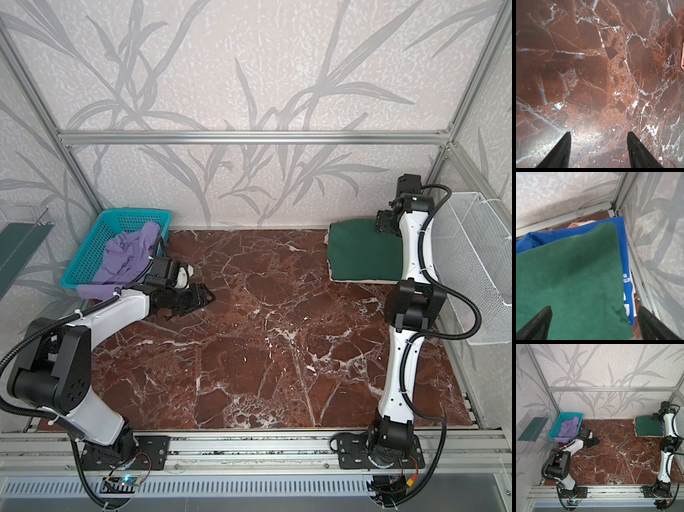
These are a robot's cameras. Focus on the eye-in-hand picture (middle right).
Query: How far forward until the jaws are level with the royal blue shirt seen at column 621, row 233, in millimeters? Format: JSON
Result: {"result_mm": 130}
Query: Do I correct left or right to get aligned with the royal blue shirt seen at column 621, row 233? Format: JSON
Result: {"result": "right"}
